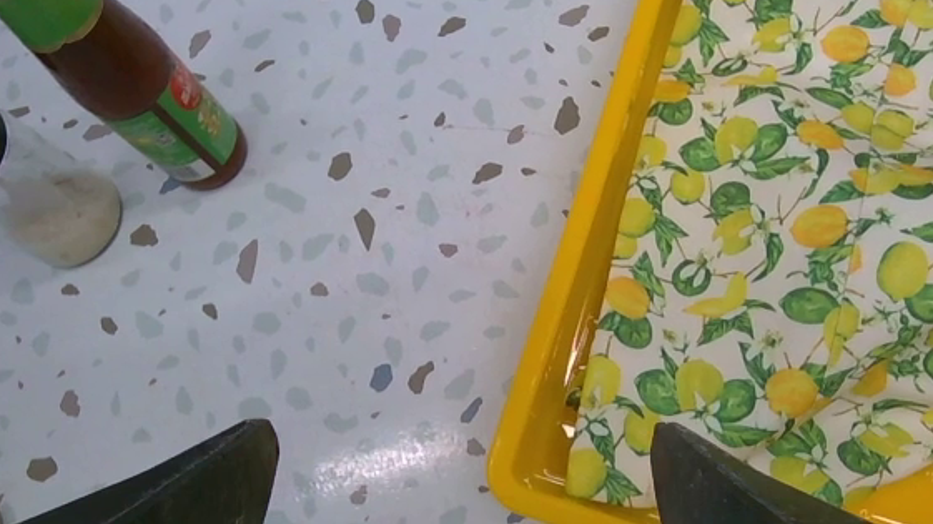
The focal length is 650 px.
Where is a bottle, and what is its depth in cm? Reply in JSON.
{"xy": [108, 59], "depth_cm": 29.6}
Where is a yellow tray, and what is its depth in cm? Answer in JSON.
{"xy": [529, 453], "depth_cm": 29.2}
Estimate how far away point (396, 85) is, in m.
0.404
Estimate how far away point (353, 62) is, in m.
0.413
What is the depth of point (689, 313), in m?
0.312
